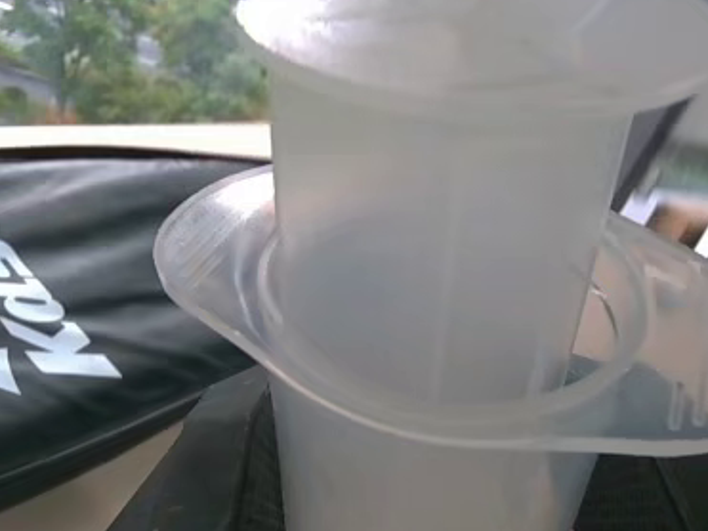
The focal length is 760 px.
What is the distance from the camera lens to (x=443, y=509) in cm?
7.3

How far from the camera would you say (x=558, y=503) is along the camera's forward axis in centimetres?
7.7

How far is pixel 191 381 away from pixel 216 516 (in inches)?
10.98

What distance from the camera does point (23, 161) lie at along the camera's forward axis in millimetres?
399

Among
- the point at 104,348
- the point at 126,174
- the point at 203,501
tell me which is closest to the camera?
the point at 203,501

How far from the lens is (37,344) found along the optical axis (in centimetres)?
31.5

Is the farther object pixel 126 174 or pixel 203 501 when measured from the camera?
pixel 126 174

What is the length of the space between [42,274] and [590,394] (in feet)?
1.05

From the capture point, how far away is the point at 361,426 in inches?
2.75

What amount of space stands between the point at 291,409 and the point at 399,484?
0.045 ft

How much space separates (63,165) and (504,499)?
38.6 centimetres

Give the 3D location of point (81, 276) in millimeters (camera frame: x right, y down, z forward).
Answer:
(-129, 5, 354)

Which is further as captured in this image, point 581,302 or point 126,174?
point 126,174

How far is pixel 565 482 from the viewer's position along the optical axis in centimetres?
7.6

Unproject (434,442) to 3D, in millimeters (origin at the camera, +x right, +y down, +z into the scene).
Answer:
(7, 16, 67)

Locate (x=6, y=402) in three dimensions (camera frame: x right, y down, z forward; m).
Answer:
(-0.136, 0.053, 0.286)

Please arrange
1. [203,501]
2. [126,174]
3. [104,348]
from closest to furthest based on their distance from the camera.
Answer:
[203,501]
[104,348]
[126,174]

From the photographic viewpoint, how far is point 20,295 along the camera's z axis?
0.33 metres

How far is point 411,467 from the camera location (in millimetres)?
71

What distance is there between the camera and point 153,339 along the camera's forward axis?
0.34 m

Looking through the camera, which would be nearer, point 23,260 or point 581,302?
point 581,302

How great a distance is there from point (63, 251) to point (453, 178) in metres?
0.33

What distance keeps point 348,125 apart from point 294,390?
2.6cm
